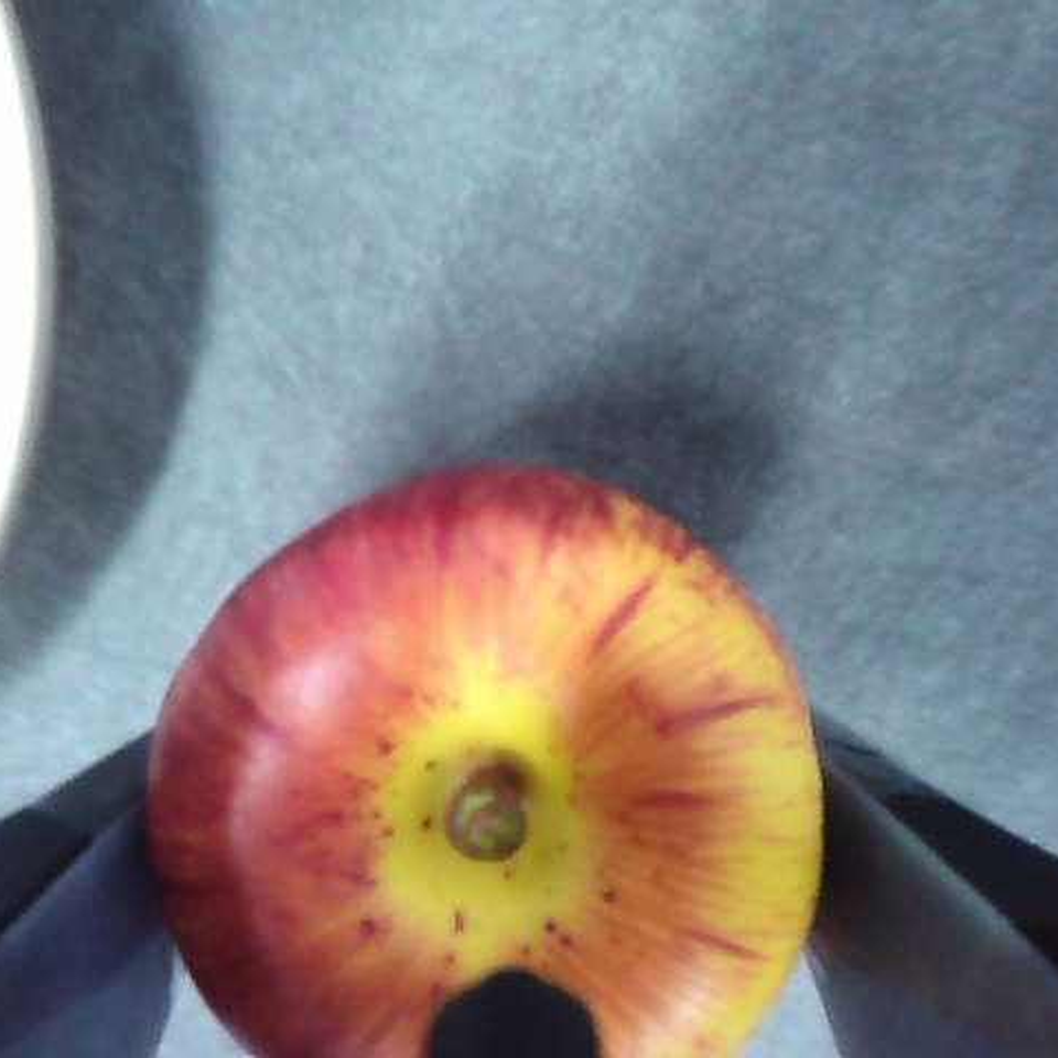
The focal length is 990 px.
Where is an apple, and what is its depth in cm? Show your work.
Position in the image: (488, 732)
Opposite edges: (153, 760), (816, 760)
Span in the image = 816 - 153 = 663 px
True span: about 6.5 cm
Distance from the camera = focal length * true span / span in the image = 990 * 6.5 / 663 = 9.7 cm
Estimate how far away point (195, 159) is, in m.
0.150
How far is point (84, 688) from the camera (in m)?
0.161
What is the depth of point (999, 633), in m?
0.151
